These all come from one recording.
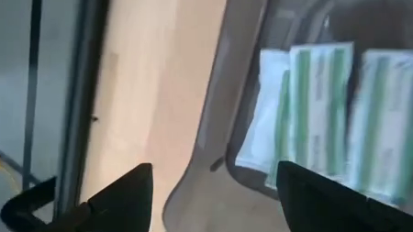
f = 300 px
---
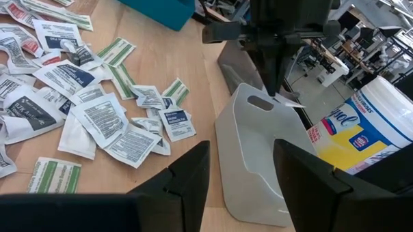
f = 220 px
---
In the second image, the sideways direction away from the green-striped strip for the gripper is right.
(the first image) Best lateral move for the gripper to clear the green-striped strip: left.
